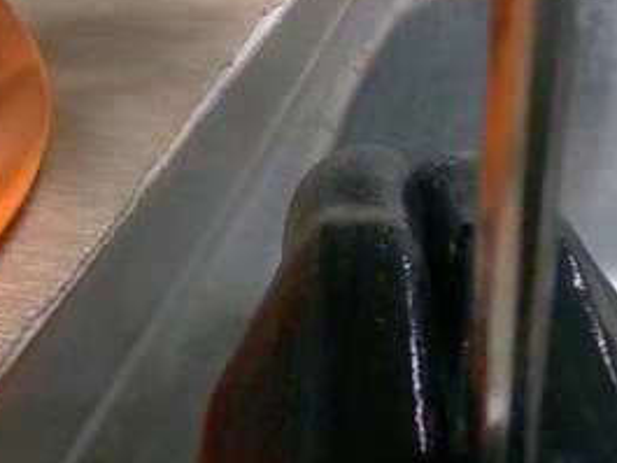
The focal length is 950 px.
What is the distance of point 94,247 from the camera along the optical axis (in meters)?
0.196

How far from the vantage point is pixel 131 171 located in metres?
0.223

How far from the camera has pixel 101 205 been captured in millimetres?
209

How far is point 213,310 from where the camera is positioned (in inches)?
7.19

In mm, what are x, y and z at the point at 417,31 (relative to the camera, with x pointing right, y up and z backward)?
(43, 79, -366)

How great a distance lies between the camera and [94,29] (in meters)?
0.299

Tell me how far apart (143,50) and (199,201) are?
0.300 ft

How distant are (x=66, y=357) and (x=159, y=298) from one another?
0.076 ft

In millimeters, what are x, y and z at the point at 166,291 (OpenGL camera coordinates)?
(-27, -11, -184)

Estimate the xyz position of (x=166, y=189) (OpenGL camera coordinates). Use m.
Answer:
(-0.032, 0.010, -0.217)

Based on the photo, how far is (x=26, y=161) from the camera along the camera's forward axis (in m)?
0.200

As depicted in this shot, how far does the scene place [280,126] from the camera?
0.255 metres

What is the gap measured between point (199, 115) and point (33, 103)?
0.049m

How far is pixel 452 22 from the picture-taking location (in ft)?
1.261

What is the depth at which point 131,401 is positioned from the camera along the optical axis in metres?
0.158
